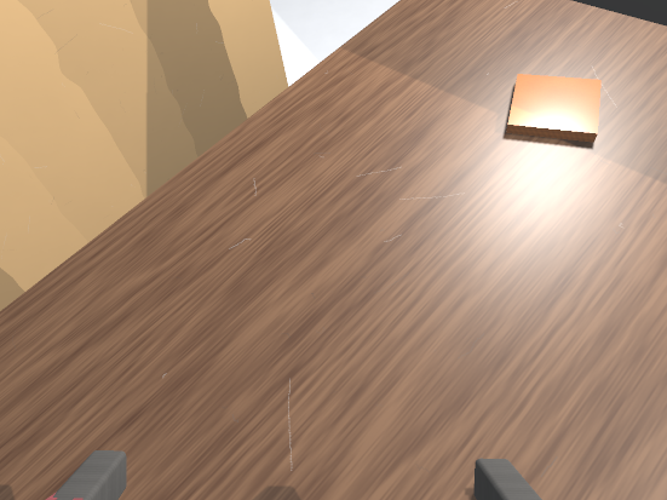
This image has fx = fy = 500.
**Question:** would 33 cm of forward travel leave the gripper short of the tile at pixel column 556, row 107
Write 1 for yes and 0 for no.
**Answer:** 0

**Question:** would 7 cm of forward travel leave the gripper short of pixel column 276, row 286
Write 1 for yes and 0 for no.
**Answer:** 1

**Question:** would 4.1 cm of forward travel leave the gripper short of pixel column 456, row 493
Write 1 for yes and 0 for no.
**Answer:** 1

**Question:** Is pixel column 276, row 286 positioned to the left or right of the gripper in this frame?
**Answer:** left

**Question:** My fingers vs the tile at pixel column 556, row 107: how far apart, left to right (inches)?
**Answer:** 5.8 to the right

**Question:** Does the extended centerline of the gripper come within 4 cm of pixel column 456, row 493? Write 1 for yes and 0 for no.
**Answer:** 0

